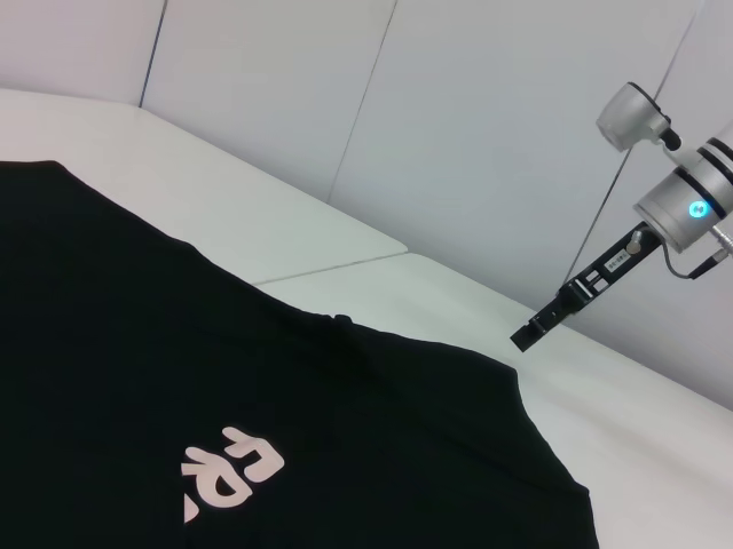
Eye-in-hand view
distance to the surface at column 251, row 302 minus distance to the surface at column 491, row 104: -30 cm
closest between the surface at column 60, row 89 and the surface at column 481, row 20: the surface at column 481, row 20
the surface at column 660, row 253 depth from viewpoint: 86 cm
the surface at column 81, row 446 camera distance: 38 cm
